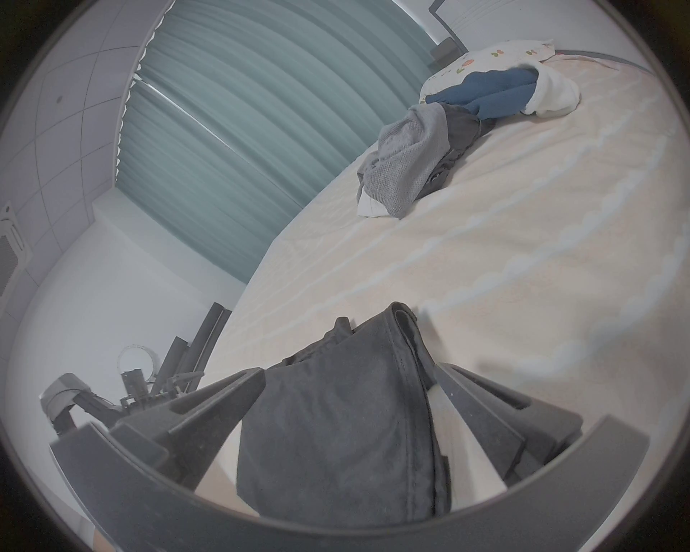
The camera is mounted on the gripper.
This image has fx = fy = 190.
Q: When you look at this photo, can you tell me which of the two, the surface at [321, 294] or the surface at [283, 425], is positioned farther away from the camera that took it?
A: Farther: the surface at [321, 294]
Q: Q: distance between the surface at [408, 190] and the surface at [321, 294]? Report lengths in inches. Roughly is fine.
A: Best guess: 9 inches.
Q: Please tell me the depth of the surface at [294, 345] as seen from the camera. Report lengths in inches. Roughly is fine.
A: It's about 12 inches away.
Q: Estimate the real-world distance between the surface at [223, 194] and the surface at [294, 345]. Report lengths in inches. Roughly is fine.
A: The distance is about 78 inches.
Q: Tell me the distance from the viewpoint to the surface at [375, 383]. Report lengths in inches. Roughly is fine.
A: 5 inches.
